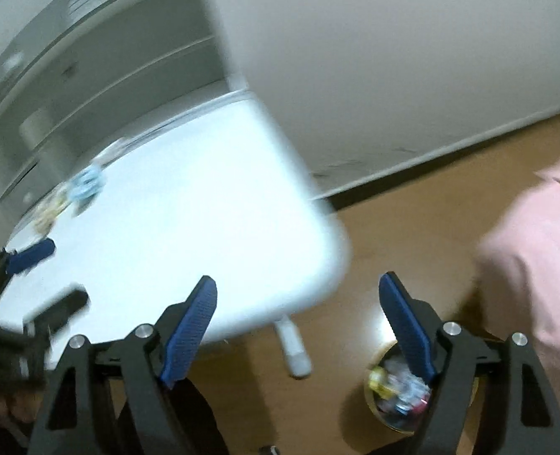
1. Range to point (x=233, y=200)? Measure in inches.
9.4in
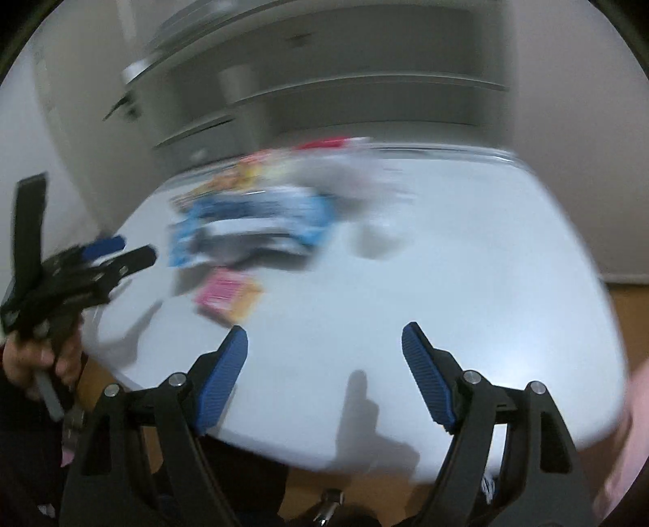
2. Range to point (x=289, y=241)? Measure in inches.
7.9in
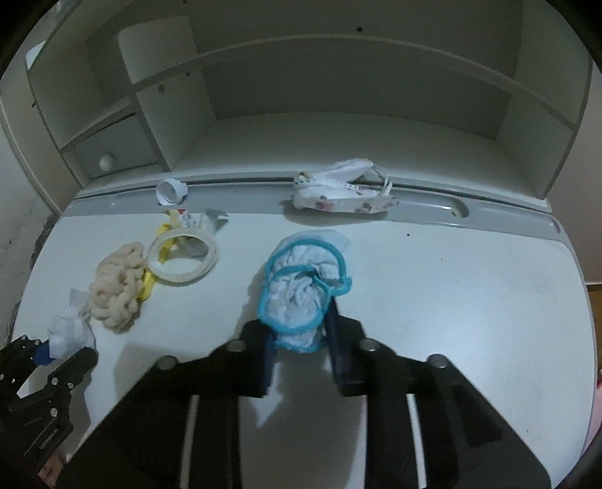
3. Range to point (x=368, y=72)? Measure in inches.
9.3in
